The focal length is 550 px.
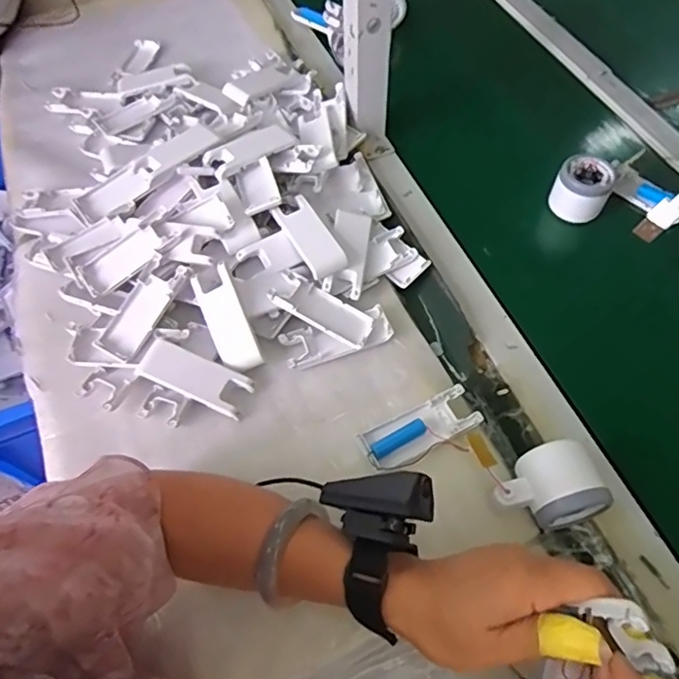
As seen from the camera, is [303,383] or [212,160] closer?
[303,383]

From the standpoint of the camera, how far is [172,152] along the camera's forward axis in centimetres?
58.9

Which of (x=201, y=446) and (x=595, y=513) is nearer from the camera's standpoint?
(x=595, y=513)

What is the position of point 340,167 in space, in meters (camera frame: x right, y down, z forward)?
(0.002, -0.196, 0.625)

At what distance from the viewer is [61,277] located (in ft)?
1.813

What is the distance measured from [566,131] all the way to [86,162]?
60.9cm

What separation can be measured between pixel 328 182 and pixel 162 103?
264 mm

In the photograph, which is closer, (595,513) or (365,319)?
(595,513)

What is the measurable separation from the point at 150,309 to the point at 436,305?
0.909 feet

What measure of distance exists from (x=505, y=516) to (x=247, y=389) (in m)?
0.243

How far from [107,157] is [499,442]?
1.757 feet

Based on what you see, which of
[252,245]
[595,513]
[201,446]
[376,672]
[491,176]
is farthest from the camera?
[491,176]

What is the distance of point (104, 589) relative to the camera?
285 mm

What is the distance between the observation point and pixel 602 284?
79.3 cm

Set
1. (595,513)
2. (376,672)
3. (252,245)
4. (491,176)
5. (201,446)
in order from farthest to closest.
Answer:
(491,176)
(252,245)
(201,446)
(595,513)
(376,672)

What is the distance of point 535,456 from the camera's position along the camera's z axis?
1.406 ft

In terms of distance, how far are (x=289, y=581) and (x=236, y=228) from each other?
1.122ft

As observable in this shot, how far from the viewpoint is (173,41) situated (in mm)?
809

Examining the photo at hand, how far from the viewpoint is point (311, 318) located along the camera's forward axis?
1.710 feet

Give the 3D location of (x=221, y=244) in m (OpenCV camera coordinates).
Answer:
(-0.120, -0.096, 0.556)

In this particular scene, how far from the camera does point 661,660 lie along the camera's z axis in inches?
10.89

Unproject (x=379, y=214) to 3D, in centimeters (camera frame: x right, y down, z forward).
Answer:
(4.5, -13.9, 60.8)

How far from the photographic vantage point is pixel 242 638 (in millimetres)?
397
